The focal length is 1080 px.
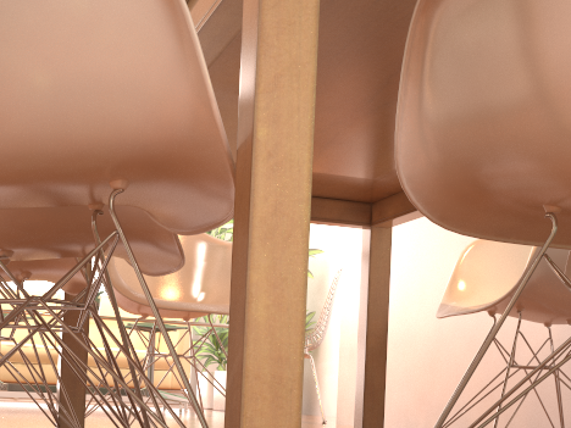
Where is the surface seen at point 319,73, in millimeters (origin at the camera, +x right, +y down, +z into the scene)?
(68, -270, 2168)

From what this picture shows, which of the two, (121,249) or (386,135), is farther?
(386,135)

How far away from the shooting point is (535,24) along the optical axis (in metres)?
1.30

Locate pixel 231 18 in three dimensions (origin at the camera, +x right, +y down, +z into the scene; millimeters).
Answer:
(-78, -284, 1663)

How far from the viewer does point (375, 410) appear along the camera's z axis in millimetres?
3417

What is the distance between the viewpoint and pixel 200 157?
1432 millimetres

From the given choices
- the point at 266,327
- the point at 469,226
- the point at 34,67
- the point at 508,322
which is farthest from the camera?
the point at 508,322

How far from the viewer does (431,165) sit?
1.54 meters

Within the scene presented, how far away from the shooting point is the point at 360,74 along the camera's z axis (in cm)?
216

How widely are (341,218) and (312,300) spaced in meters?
5.16

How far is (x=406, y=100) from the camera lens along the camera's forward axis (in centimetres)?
152

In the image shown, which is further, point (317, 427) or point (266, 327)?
point (317, 427)

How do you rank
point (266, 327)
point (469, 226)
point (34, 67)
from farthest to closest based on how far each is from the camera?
point (469, 226), point (34, 67), point (266, 327)

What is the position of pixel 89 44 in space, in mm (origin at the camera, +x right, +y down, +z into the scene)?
(-236, -201, 1369)

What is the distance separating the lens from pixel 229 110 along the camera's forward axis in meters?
2.48

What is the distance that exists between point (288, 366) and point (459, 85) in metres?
0.45

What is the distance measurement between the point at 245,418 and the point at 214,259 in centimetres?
280

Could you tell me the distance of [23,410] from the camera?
6026 mm

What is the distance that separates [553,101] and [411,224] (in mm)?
3835

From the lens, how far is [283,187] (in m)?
1.31

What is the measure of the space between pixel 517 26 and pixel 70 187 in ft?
2.06

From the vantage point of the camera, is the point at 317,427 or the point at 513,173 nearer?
the point at 513,173

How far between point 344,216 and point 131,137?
2.10 m
